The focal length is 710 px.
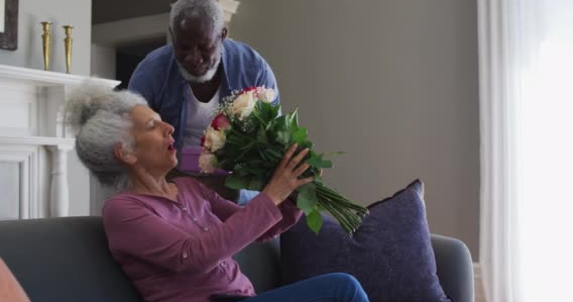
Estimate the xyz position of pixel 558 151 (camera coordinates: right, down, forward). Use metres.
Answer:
(1.44, 0.00, 3.79)

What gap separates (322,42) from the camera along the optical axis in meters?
4.66

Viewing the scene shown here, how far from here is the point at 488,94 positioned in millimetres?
3997

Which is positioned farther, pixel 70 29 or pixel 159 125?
pixel 70 29

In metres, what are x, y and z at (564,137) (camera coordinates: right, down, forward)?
(1.47, -0.07, 3.78)

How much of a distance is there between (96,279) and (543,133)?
282 centimetres

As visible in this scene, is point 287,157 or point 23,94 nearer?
point 287,157

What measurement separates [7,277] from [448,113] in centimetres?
339

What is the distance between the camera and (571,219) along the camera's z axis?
3729 millimetres

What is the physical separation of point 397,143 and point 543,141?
2.87 feet

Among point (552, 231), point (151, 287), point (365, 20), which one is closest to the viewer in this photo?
point (151, 287)

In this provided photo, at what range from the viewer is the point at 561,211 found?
12.3ft

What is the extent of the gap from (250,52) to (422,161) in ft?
6.47

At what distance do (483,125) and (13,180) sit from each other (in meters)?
2.70

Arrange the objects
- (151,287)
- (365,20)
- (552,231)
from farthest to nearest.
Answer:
(365,20), (552,231), (151,287)

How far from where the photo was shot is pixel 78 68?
465 cm

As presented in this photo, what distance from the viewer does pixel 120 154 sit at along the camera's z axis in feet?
6.18

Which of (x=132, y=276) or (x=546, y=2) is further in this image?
(x=546, y=2)

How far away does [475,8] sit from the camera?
13.6 ft

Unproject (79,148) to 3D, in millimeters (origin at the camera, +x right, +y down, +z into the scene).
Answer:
(-551, -5, 1894)

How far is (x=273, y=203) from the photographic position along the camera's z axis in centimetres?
177

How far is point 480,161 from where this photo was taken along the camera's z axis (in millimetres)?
4045

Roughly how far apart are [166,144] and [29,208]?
101 inches
